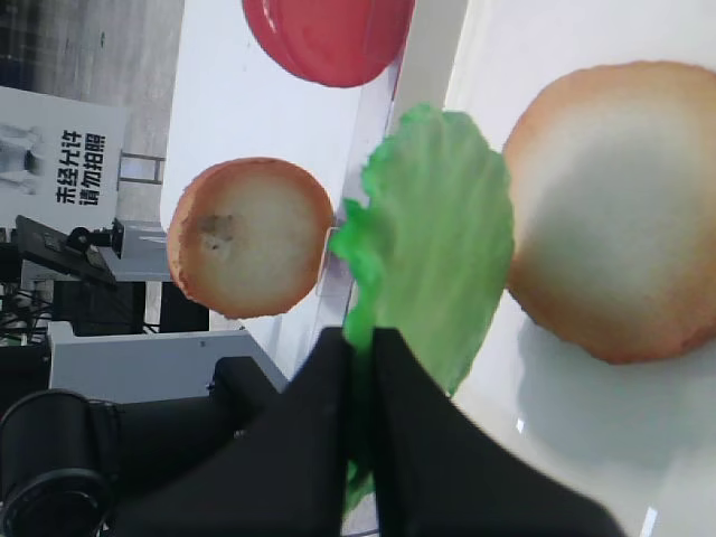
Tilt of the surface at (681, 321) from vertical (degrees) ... 90°
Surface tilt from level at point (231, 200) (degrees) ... 89°
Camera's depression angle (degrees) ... 34°
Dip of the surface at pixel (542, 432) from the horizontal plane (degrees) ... 1°
